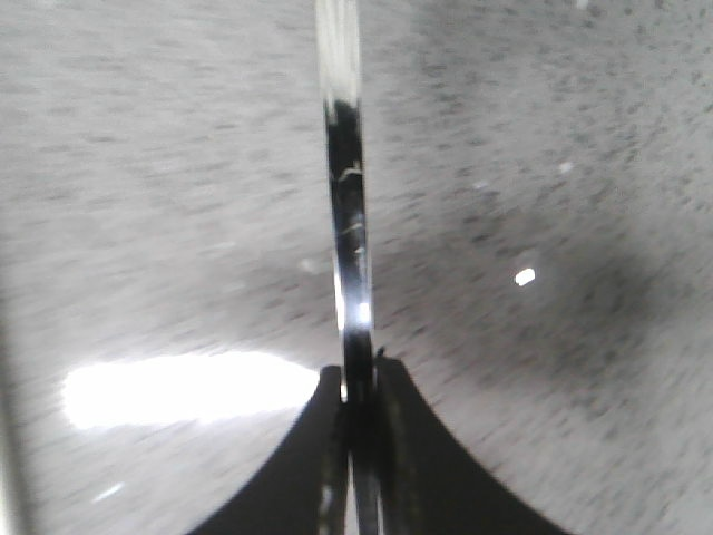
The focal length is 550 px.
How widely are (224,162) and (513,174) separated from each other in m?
0.093

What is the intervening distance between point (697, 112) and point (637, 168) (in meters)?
0.025

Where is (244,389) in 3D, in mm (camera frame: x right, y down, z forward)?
(-36, 45, 182)

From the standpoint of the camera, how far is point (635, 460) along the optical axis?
0.180 meters

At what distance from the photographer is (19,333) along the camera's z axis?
183 mm

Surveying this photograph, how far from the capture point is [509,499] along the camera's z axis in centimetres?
6.7

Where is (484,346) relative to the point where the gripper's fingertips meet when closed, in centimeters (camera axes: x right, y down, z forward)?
(4.0, -0.2, 6.2)

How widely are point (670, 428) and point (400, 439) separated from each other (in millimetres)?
138

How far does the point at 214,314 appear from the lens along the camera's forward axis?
7.13 inches

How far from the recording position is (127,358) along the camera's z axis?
0.183 meters

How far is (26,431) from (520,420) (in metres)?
0.164

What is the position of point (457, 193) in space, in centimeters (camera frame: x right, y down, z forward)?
(3.4, -2.0, 17.6)

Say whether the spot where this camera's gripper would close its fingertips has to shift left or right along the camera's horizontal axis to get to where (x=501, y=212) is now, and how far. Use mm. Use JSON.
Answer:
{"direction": "right", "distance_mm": 45}

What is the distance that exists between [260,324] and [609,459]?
0.401 ft

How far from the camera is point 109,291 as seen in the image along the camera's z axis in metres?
0.181

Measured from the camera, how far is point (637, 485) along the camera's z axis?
0.180 meters

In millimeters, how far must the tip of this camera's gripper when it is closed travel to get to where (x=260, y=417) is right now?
78

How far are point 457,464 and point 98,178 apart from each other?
15.1 cm

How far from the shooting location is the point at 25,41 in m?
0.177

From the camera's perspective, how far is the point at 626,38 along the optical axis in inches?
6.76

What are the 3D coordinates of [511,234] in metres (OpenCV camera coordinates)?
(0.051, -0.006, 0.177)

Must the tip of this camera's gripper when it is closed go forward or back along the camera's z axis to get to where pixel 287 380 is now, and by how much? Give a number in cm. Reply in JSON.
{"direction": "forward", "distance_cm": 6.5}
